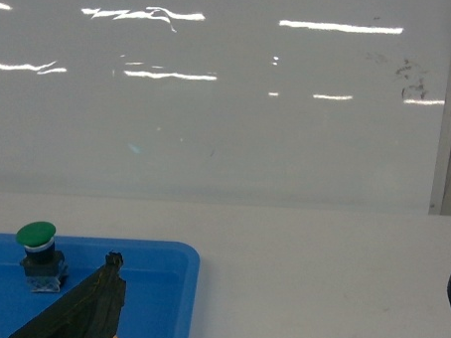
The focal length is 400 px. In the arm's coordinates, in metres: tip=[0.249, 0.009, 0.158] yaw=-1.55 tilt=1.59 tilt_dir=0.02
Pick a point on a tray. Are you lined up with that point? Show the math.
Tray: at (186, 266)
Where the gripper would land if lowered straight down: below the picture
Error right in the picture ≈ -0.077 m
Error up in the picture ≈ 0.281 m
Picture right, in the arm's axes = (cos(yaw), sin(yaw)) = (cos(-1.55), sin(-1.55)) = (0.021, -1.000)
Picture up, in the arm's axes = (-sin(yaw), cos(yaw)) = (1.000, 0.021)
Move = error right × picture right + error up × picture up = -0.077 × (0.021, -1.000) + 0.281 × (1.000, 0.021) = (0.279, 0.083) m
Target = tip + move = (0.249, 0.009) + (0.279, 0.083) = (0.528, 0.092) m
Distance to move = √(0.279² + 0.083²) = 0.291 m
Lined up (within 0.02 m)? 0.291 ≥ 0.02, so no
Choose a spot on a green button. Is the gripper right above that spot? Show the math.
Green button: at (37, 237)
Where the gripper would land if lowered straight down: below the picture
Error right in the picture ≈ -0.219 m
Error up in the picture ≈ 0.247 m
Picture right, in the arm's axes = (cos(yaw), sin(yaw)) = (cos(-1.55), sin(-1.55)) = (0.021, -1.000)
Picture up, in the arm's axes = (-sin(yaw), cos(yaw)) = (1.000, 0.021)
Move = error right × picture right + error up × picture up = -0.219 × (0.021, -1.000) + 0.247 × (1.000, 0.021) = (0.242, 0.224) m
Target = tip + move = (0.249, 0.009) + (0.242, 0.224) = (0.491, 0.233) m
Distance to move = √(0.242² + 0.224²) = 0.330 m
Lined up (within 0.02 m)? 0.330 ≥ 0.02, so no
